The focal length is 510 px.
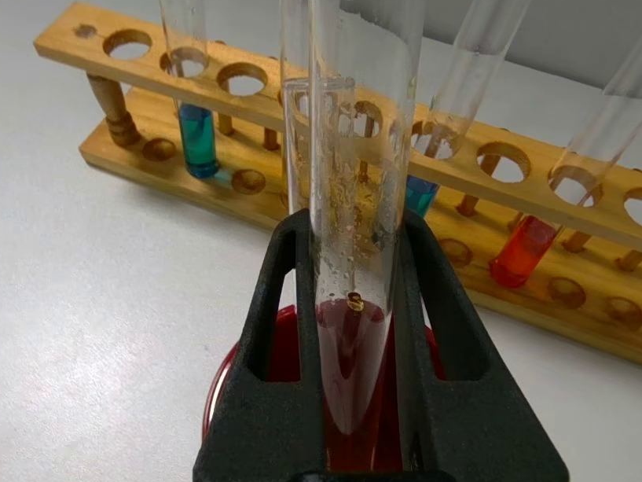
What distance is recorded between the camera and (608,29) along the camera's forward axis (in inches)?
13.91

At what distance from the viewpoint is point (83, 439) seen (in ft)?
0.719

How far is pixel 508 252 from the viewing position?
0.823 feet

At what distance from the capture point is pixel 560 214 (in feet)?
0.662

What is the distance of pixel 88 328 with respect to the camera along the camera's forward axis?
24.8 centimetres

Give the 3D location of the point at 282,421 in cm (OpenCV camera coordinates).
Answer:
(-0.7, 3.0, 8.6)

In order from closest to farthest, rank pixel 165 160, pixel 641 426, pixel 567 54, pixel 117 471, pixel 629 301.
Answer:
pixel 117 471
pixel 641 426
pixel 629 301
pixel 165 160
pixel 567 54

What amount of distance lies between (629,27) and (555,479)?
36.7 centimetres

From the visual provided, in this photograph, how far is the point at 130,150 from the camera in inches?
11.67

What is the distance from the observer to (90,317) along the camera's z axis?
0.251 meters

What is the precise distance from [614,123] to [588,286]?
118 mm

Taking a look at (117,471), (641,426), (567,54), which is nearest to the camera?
(117,471)

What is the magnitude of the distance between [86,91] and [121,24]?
118 mm

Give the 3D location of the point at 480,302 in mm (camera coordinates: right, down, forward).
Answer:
(83, 32, 268)

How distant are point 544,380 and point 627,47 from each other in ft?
0.821

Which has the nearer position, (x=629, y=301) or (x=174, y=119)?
(x=629, y=301)

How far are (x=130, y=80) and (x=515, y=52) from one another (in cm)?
29.3

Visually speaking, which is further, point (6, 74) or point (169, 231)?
point (6, 74)

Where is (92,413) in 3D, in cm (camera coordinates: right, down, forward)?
(-10.3, 7.8, 22.6)

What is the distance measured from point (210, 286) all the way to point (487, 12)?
0.591ft

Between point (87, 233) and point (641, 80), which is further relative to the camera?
point (87, 233)

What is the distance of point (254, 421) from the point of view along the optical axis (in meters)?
0.085

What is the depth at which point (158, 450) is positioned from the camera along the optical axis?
0.722 feet
